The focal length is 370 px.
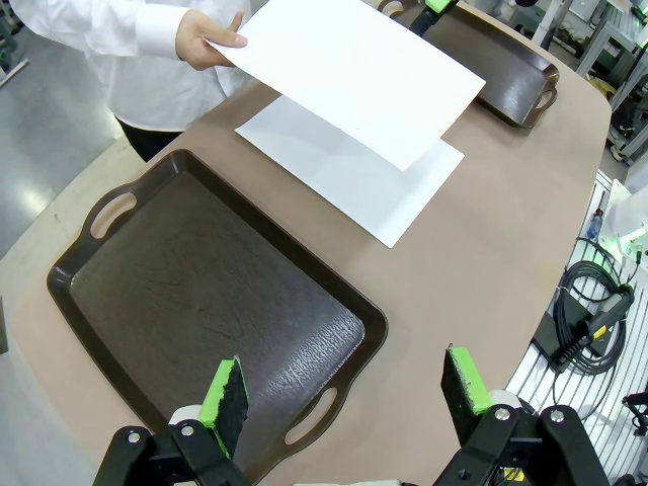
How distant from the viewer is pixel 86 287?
432mm

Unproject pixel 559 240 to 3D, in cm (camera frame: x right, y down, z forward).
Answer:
(38.0, -0.9, 50.0)

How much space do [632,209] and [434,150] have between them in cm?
52.9

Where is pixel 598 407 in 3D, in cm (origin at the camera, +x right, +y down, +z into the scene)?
(55.2, 32.2, 52.7)

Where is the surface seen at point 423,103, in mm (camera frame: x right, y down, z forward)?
(120, -167, 398)

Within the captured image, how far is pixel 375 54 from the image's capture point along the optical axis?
405 millimetres

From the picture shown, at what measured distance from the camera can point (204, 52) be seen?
1.303ft

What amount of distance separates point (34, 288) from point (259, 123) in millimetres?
437

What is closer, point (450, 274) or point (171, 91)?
point (450, 274)

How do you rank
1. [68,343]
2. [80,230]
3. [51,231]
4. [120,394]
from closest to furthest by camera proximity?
[120,394] < [68,343] < [80,230] < [51,231]

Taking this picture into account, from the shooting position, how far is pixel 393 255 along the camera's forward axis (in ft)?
1.56

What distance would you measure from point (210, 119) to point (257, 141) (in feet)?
0.31

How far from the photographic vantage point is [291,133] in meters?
0.54

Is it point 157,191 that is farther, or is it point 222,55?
point 157,191

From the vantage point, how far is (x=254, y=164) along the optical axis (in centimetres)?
51.8

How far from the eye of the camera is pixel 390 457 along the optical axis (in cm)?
37.8

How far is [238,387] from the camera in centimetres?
12.8

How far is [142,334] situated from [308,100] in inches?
13.70

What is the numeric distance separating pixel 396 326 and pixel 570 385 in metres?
0.42

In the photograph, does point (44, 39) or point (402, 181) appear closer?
point (402, 181)

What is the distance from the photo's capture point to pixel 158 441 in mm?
89

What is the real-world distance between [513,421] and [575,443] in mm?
20

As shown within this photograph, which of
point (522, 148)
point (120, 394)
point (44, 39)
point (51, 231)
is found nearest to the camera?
point (120, 394)
